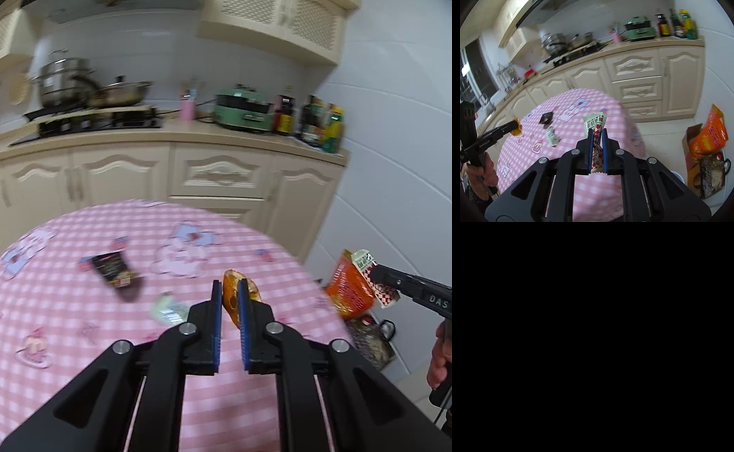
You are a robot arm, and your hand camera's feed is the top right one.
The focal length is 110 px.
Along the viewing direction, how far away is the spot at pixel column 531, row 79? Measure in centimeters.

The spot at pixel column 531, row 79 lies at roughly 129.0 centimeters from the camera.

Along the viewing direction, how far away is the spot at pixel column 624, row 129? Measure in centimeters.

The spot at pixel column 624, row 129 lies at roughly 22.5 centimeters from the camera.

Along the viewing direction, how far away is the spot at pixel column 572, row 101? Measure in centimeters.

The spot at pixel column 572, row 101 lies at roughly 41.5 centimeters from the camera.

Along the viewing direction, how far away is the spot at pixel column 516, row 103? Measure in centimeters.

The spot at pixel column 516, row 103 lies at roughly 112.4 centimeters from the camera.

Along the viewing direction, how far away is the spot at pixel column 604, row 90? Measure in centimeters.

The spot at pixel column 604, row 90 lies at roughly 90.8 centimeters from the camera.

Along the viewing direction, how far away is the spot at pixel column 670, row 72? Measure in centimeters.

The spot at pixel column 670, row 72 lies at roughly 61.2 centimeters from the camera.

